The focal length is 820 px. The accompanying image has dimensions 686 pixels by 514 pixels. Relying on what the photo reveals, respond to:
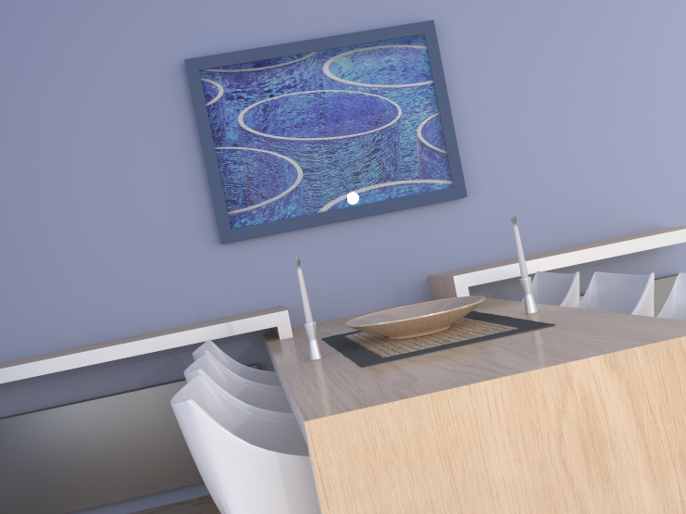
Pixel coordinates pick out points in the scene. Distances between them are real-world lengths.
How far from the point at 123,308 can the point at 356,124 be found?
1.45 meters

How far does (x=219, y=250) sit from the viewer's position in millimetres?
4041

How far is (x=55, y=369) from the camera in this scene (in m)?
3.48

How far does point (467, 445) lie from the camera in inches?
70.5

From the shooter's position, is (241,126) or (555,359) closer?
(555,359)

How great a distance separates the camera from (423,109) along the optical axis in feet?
13.5

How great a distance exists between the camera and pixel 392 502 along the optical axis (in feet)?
5.80

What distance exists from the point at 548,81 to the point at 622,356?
2.72 m

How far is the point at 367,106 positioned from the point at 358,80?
139 millimetres

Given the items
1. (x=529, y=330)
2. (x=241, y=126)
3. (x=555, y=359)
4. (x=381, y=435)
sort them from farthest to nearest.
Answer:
(x=241, y=126), (x=529, y=330), (x=555, y=359), (x=381, y=435)

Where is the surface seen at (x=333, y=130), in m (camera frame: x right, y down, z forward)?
(-0.05, -0.62, 4.05)

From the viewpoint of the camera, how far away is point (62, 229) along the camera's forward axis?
12.9 ft

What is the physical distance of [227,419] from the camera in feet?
7.58

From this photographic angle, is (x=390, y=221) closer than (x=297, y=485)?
No

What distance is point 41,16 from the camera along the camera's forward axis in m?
3.94

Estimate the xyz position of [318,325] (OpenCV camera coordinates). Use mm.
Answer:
(-120, 330, 3949)

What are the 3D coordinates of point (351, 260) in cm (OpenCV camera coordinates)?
(4, 2, 412)

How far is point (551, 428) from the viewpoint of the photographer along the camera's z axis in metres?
1.82

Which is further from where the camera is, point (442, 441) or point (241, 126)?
point (241, 126)

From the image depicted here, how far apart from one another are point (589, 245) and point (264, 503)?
8.58ft

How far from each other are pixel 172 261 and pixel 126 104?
0.79 metres

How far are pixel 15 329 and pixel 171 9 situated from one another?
1712 millimetres

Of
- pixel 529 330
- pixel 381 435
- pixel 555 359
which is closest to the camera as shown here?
pixel 381 435
